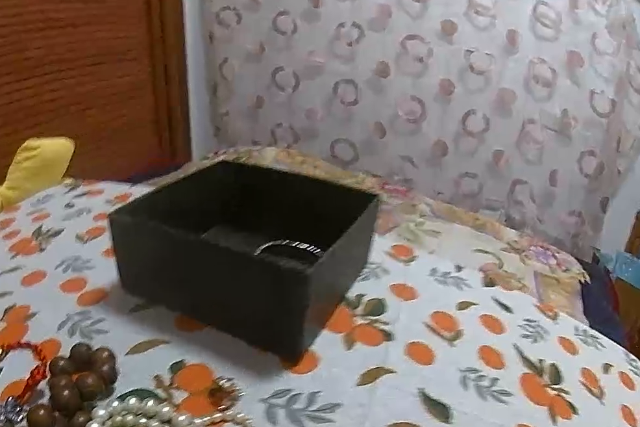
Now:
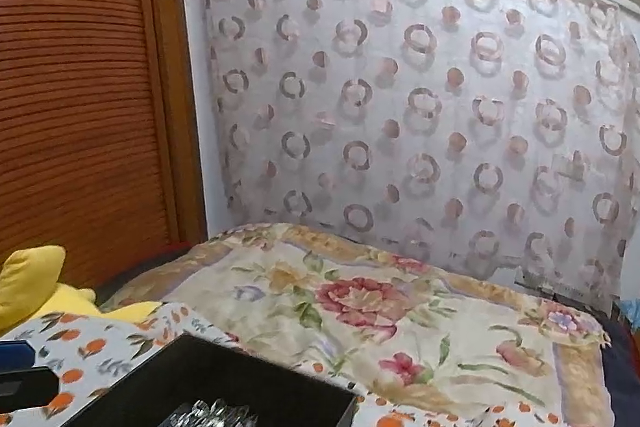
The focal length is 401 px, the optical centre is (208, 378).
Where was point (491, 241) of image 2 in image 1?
[475, 182]
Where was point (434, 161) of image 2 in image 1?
[422, 103]
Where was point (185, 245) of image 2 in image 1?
[176, 163]
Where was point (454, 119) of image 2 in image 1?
[444, 66]
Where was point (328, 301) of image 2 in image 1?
hidden
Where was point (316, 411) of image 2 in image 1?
[344, 212]
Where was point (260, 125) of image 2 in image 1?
[250, 59]
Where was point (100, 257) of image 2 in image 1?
[95, 169]
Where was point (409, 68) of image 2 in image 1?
[403, 15]
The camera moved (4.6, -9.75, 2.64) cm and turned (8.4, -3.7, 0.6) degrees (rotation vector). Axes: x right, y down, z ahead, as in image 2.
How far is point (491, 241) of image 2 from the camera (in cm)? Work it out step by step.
In image 1: (475, 182)
Lens distortion: too large to triangulate
Estimated depth: about 145.1 cm
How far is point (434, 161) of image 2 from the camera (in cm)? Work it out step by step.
In image 1: (422, 103)
Lens distortion: too large to triangulate
Estimated depth: about 141.5 cm
